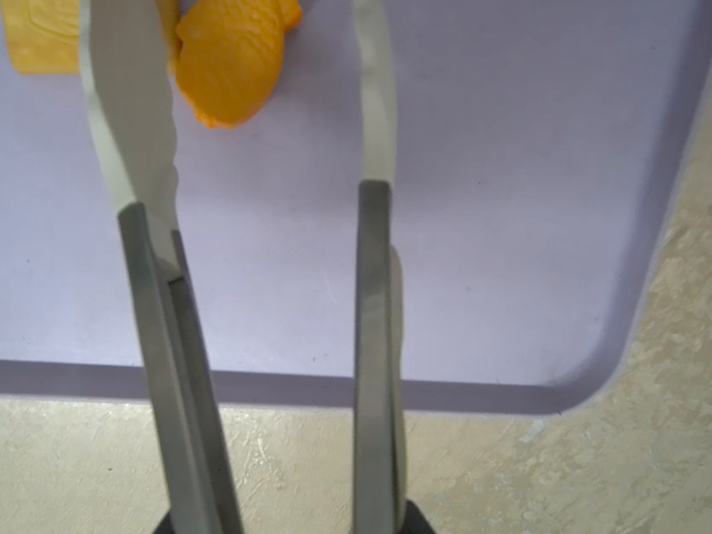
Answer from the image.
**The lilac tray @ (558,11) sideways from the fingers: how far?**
9.9 cm right

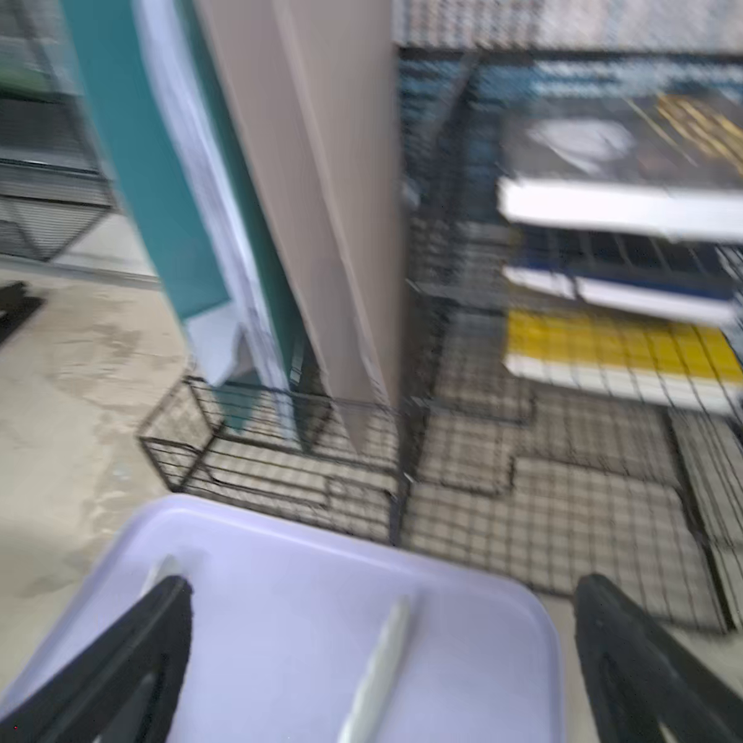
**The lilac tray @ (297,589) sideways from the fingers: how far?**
6.2 cm left

